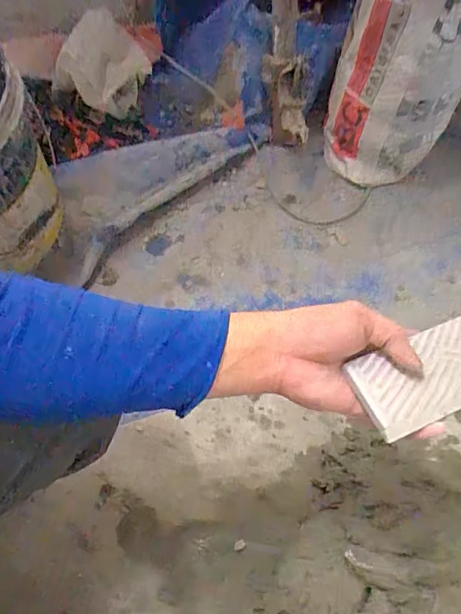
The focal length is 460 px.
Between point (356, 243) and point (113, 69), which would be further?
point (113, 69)

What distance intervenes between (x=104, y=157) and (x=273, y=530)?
714mm

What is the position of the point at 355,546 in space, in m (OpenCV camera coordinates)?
(0.145, 0.278, 0.541)

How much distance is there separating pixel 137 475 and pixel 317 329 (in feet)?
1.355

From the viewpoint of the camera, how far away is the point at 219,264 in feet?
2.700

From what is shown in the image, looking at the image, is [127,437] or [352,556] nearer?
[352,556]

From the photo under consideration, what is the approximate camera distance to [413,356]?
1.148 ft

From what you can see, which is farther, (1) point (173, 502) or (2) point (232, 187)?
(2) point (232, 187)

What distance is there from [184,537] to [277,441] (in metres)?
0.175

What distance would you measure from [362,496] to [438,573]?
111mm

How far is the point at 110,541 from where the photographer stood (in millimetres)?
596

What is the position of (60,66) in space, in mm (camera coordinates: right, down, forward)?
(-354, -501, 957)

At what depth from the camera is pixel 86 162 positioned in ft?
2.904

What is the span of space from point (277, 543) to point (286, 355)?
35.3cm

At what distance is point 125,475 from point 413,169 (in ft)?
2.525

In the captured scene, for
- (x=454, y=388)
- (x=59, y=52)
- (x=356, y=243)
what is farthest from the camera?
(x=59, y=52)

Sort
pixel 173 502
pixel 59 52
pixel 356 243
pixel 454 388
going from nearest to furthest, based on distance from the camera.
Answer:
1. pixel 454 388
2. pixel 173 502
3. pixel 356 243
4. pixel 59 52

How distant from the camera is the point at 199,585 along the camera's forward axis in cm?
57.0

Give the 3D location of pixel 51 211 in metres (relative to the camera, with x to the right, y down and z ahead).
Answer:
(-0.282, -0.151, 0.728)

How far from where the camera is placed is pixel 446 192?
3.034ft

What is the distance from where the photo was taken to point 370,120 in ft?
2.642

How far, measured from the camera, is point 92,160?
896 millimetres

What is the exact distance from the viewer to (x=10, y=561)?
0.576m
